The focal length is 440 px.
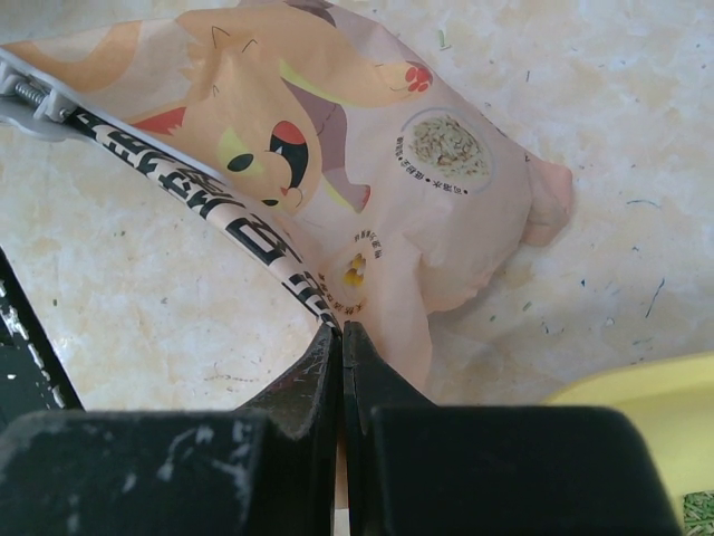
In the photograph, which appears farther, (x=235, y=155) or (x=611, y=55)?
(x=611, y=55)

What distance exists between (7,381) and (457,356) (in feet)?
0.993

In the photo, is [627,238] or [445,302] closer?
[445,302]

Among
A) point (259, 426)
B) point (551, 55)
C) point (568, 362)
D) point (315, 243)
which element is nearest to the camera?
point (259, 426)

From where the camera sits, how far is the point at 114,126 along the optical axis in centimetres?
17.8

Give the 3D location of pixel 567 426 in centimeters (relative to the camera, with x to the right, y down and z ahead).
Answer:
(1.6, 1.2, 3.4)

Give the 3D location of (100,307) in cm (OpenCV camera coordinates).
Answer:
(-17.4, 2.4, 29.5)

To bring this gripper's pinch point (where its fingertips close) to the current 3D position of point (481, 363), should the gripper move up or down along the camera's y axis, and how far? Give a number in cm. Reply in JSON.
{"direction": "down", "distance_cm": 3.3}

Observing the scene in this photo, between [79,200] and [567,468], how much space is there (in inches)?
14.02

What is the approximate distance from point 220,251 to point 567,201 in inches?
8.57

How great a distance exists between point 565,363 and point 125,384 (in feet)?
0.899

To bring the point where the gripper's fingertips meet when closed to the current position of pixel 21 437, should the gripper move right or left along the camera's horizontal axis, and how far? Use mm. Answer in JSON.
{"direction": "left", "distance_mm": 22}

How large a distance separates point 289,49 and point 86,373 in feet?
0.799

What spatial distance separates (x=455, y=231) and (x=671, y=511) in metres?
0.170

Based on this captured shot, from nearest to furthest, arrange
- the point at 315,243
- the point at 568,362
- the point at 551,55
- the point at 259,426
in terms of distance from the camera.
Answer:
the point at 259,426
the point at 315,243
the point at 568,362
the point at 551,55

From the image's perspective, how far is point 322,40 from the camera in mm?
225

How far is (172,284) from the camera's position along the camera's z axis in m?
0.290

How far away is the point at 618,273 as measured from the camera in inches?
9.80

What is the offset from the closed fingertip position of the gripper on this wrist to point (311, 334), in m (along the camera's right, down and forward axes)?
(-0.024, 0.019, 0.122)

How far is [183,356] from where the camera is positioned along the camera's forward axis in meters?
0.282

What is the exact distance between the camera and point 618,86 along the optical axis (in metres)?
0.263

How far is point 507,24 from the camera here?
27.8 cm

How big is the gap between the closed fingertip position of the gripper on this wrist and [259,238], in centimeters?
4.3

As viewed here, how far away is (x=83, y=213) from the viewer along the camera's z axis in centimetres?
30.7

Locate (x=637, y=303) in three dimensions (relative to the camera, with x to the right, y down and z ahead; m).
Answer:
(0.159, 0.018, 0.245)

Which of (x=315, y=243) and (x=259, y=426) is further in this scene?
(x=315, y=243)

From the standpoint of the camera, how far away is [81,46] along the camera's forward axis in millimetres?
191
